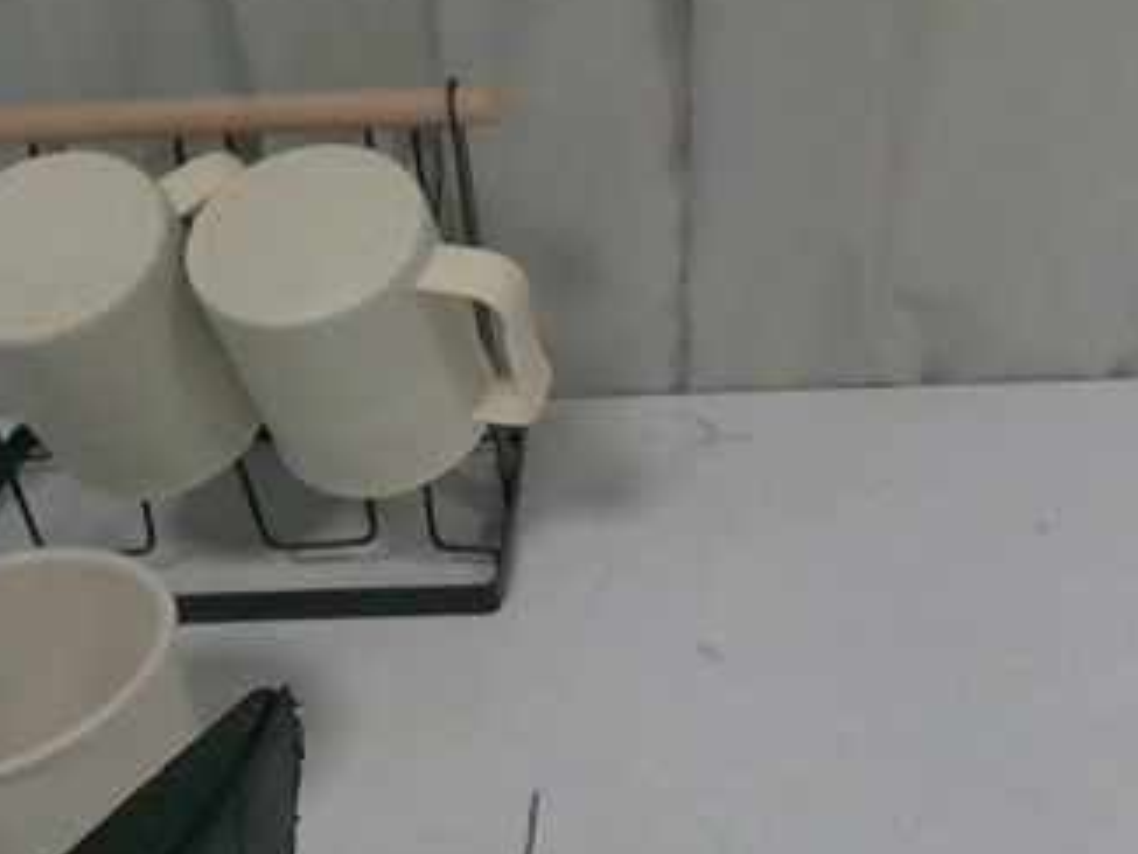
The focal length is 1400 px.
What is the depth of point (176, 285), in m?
0.424
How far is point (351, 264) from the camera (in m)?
0.417
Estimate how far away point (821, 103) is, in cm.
54.5
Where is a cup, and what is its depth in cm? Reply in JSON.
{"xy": [334, 295], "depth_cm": 41.1}
